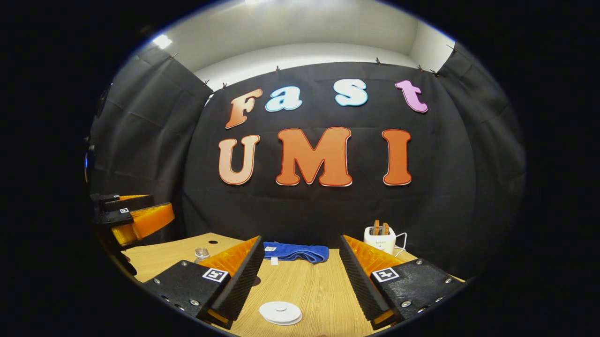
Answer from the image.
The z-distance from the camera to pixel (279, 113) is 816 mm.
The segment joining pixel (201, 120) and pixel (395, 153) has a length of 1432 mm.
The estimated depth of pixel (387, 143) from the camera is 606 mm.
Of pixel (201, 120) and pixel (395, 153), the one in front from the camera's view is pixel (395, 153).
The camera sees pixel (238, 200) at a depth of 757 mm.
